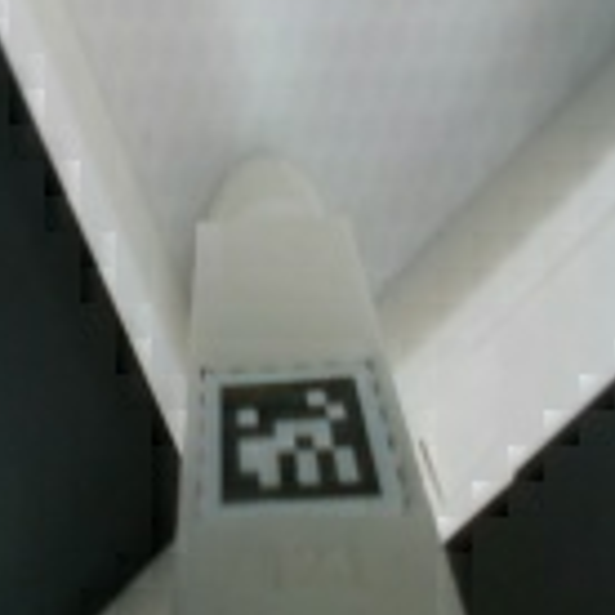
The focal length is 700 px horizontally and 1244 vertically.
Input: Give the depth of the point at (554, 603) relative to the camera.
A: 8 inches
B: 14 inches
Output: A
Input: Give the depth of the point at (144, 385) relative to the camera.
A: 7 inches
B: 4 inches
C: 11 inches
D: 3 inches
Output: A
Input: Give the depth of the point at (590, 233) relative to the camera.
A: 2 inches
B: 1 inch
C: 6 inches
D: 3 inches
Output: C
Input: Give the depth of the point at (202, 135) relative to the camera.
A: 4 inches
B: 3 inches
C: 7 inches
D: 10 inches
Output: C
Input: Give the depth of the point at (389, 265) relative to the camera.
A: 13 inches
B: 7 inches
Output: B
